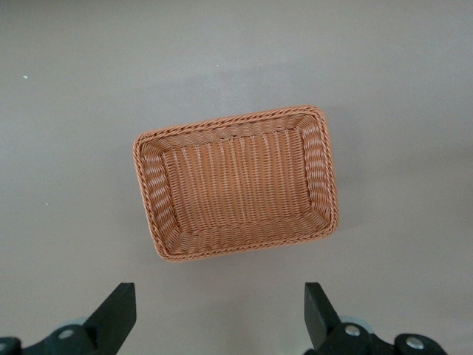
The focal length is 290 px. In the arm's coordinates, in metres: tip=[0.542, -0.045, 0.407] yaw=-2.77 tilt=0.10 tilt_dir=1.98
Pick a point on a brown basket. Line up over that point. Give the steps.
Brown basket: pixel (242, 183)
Where the gripper would land: (232, 174)
Error right in the image ≈ 0.017 m
Error up in the image ≈ -0.019 m
Image right, in the arm's axes = (cos(yaw), sin(yaw)) = (cos(-2.77), sin(-2.77)) = (-0.932, -0.363)
Image up, in the arm's axes = (-sin(yaw), cos(yaw)) = (0.363, -0.932)
Move = error right × image right + error up × image up = 0.017 × (-0.932, -0.363) + (-0.019) × (0.363, -0.932) = (-0.023, 0.012) m
New position = tip + move = (0.542, -0.045) + (-0.023, 0.012) = (0.519, -0.033) m
Distance to move = √((-0.023)² + 0.012²) = 0.026 m
Lined up before moving (within 0.02 m)? 0.026 ≥ 0.02, so no
